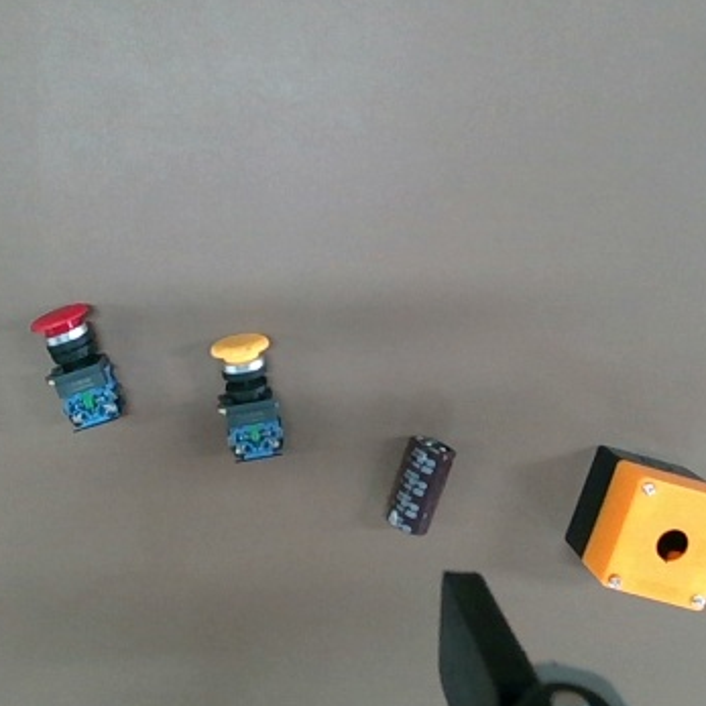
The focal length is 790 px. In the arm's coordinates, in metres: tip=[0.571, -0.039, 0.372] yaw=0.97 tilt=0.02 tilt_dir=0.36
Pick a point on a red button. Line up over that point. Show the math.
Red button: pixel (64, 320)
Going straight down, the gripper lands at: (239, 322)
Gap right in the picture ≈ -0.112 m
Gap up in the picture ≈ 0.007 m
Picture right, in the arm's axes = (cos(yaw), sin(yaw)) = (cos(0.97), sin(0.97)) = (0.565, 0.825)
Picture up, in the arm's axes = (-sin(yaw), cos(yaw)) = (-0.825, 0.565)
Move = gap right × picture right + gap up × picture up = -0.112 × (0.565, 0.825) + 0.007 × (-0.825, 0.565) = (-0.069, -0.088) m
New position = tip + move = (0.571, -0.039) + (-0.069, -0.088) = (0.502, -0.127) m
Distance to move = √((-0.069)² + (-0.088)²) = 0.112 m
Already lined up (within 0.02 m)? 0.112 ≥ 0.02, so no
